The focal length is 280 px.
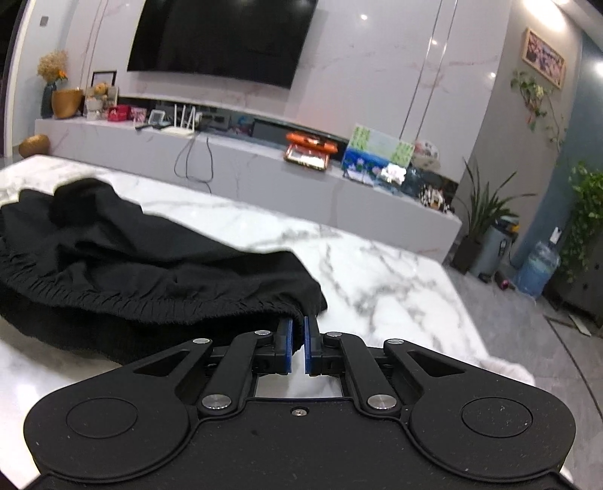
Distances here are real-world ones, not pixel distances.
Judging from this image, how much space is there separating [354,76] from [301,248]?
4.511ft

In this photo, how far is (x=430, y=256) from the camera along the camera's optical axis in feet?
5.010

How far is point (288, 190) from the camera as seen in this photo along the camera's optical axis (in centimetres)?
146.6

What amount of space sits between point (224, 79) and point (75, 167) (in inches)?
50.00

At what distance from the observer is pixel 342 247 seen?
49.4cm

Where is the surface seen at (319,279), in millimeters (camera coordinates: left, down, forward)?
(-26, 34, 392)

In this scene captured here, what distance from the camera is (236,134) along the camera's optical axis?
1.600 metres

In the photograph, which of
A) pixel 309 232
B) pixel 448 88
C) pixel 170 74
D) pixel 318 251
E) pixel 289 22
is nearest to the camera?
pixel 318 251

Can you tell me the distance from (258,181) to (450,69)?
4.345 feet

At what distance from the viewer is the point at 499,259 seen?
1486mm

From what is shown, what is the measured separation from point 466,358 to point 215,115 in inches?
69.35

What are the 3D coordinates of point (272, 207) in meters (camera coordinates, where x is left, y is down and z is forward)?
(0.152, -0.255, 1.529)

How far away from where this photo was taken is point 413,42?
1184mm

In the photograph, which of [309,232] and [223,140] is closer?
[309,232]

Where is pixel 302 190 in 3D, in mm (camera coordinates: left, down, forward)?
(-10, -335, 1456)

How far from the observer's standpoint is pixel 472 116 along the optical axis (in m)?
1.330

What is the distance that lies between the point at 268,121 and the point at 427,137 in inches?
37.46

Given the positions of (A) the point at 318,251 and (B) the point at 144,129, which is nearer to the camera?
(A) the point at 318,251

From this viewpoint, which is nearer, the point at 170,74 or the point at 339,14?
the point at 339,14

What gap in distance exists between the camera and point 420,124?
142.6cm

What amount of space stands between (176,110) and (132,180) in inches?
51.91

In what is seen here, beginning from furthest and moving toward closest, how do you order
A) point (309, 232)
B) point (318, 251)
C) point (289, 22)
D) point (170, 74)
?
1. point (170, 74)
2. point (289, 22)
3. point (309, 232)
4. point (318, 251)

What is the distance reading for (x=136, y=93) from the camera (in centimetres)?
151.5
